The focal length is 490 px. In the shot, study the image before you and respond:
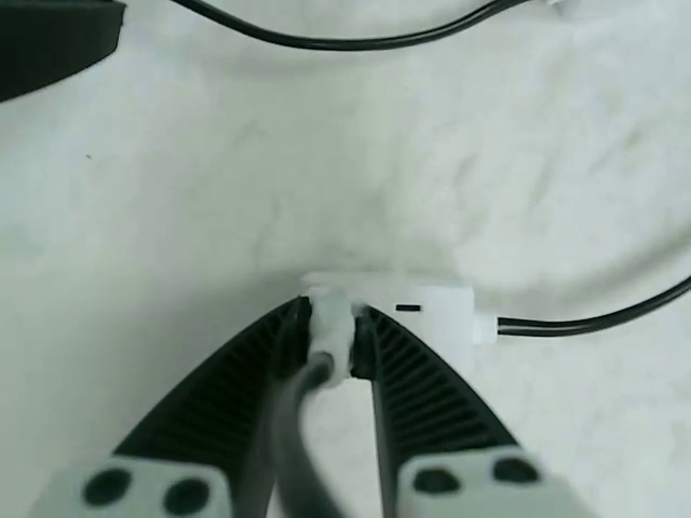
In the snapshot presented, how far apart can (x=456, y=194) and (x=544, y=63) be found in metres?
0.048

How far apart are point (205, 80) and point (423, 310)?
9.8 cm

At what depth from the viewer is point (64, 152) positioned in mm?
153

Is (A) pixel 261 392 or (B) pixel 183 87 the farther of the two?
(B) pixel 183 87

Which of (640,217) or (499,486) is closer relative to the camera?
(499,486)

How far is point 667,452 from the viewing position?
0.470 ft

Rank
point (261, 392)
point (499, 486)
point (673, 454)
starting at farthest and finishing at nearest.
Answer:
point (673, 454) > point (261, 392) > point (499, 486)

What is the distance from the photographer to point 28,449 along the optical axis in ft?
0.491

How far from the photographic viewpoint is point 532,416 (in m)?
0.145

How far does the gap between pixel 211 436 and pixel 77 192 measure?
0.341 feet

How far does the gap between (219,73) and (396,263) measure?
81 mm

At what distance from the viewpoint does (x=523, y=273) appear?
147mm

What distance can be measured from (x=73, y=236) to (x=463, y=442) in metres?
0.131

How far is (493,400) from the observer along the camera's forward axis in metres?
0.145

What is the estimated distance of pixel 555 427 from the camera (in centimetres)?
14.4

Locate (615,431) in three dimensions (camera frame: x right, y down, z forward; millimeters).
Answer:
(76, 51, 144)

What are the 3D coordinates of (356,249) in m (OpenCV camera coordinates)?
(0.000, -0.003, 0.149)

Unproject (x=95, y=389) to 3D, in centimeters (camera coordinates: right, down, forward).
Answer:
(-8.0, 4.0, 15.0)

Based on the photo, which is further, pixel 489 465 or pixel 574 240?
pixel 574 240

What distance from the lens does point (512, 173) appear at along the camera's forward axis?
14.8 cm

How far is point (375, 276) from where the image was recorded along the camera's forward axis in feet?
0.468

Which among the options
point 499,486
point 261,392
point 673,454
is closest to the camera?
point 499,486

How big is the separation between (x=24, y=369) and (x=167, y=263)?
5.5 centimetres
